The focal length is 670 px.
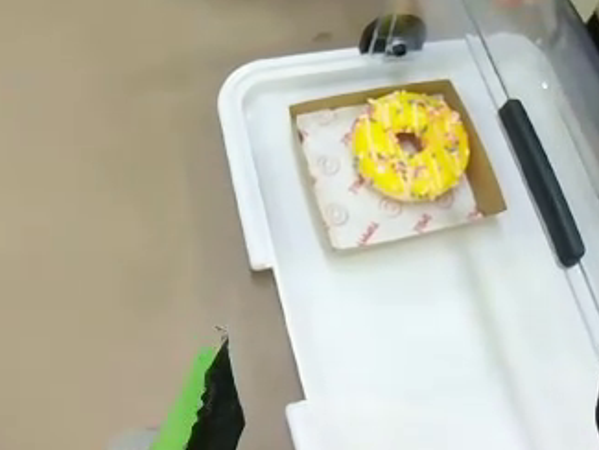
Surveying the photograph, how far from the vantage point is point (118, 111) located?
553 millimetres

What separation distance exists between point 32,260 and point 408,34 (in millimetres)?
353

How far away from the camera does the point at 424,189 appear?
50.6cm

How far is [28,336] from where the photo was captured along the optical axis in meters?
0.47

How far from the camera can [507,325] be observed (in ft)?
1.60

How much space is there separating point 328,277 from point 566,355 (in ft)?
0.63

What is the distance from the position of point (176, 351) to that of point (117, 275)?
74mm

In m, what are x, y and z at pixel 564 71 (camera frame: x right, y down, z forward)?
(0.239, -0.139, 0.561)

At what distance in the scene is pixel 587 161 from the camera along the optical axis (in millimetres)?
537

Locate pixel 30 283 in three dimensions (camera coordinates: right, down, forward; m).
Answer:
(-0.208, 0.046, 0.487)

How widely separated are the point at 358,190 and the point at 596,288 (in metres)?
0.21

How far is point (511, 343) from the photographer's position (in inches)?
18.95

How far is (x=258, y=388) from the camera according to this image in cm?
46.6

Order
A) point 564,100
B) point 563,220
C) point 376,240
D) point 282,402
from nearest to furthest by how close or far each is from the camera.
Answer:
point 563,220 < point 282,402 < point 376,240 < point 564,100

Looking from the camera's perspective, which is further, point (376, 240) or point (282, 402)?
point (376, 240)

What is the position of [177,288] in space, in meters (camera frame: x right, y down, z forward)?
(-0.091, 0.048, 0.493)

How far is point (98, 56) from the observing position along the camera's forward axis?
576 mm

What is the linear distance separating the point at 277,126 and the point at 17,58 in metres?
0.26

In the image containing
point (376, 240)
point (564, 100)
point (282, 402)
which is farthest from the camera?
point (564, 100)

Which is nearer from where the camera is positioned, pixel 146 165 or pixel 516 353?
pixel 516 353

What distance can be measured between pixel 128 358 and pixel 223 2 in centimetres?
34.0

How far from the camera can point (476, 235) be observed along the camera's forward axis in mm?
518

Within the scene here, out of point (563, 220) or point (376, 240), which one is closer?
point (563, 220)
